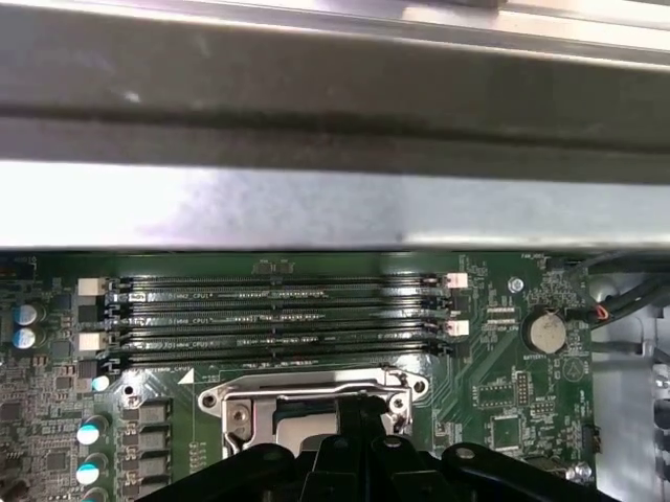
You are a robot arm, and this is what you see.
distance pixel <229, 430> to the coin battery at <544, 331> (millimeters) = 153
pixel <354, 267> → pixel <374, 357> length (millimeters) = 42
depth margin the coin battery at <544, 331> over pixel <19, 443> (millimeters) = 40
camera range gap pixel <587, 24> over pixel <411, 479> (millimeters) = 155
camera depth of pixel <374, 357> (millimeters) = 188
